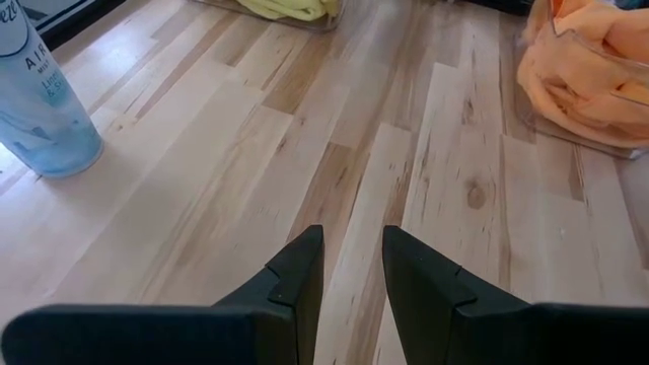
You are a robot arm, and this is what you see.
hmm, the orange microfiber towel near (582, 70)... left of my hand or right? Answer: right
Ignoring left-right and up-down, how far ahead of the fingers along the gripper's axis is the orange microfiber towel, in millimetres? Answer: roughly 258 mm
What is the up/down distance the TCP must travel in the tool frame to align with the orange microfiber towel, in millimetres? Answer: 53 mm up
